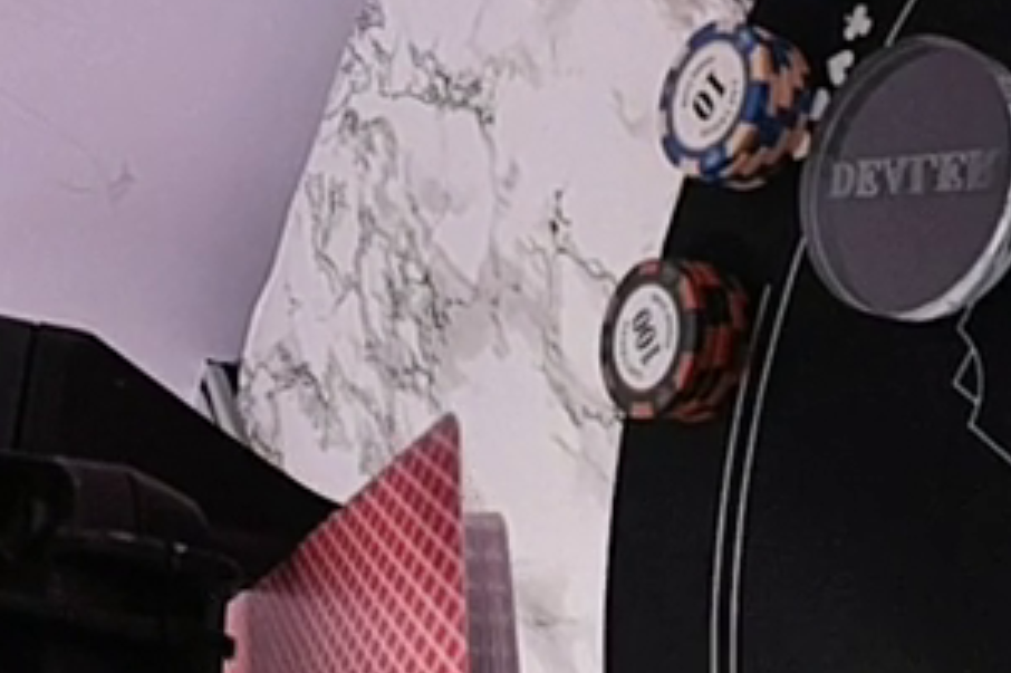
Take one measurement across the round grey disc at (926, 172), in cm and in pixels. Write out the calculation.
Actual size ≈ 5.8 cm
Opposite edges: (872, 313), (973, 51)
Apparent size = √((973 - 872)² + (313 - 51)²) = 281 px
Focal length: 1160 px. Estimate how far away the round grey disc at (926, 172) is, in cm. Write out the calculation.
Distance from the camera = focal length · actual size / apparent size = 1160 · 5.8 / 281 = 23.9 cm
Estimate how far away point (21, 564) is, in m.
0.07
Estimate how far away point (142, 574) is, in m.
0.07
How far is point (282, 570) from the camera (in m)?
0.17
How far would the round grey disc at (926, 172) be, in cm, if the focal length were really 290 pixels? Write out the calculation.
Distance from the camera = focal length · actual size / apparent size = 290 · 5.8 / 281 = 6.0 cm
